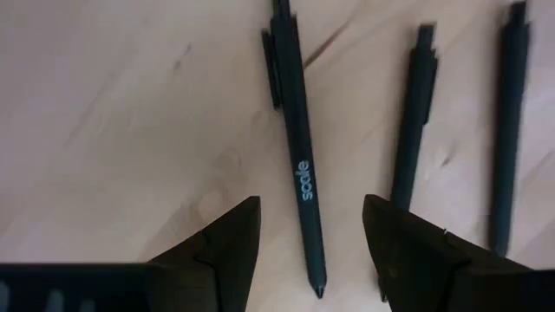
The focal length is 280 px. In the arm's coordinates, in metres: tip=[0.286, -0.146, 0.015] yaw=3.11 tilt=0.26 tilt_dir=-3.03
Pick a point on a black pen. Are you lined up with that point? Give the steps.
Black pen: at (422, 66)
Going straight down, the gripper lands at: (282, 175)
Error right in the picture: about 0.061 m
Error up in the picture: about 0.053 m
Picture right, in the arm's axes = (cos(yaw), sin(yaw)) = (cos(3.11), sin(3.11)) = (-1.000, 0.032)
Picture up, in the arm's axes = (-sin(yaw), cos(yaw)) = (-0.032, -1.000)
Move = error right * picture right + error up * picture up = 0.061 * (-1.000, 0.032) + 0.053 * (-0.032, -1.000) = (-0.063, -0.051) m
Goal = tip + move = (0.286, -0.146) + (-0.063, -0.051) = (0.223, -0.197) m
Distance to move = sqrt((-0.063)^2 + (-0.051)^2) = 0.081 m
Lined up (within 0.02 m)? 0.081 >= 0.02, so no
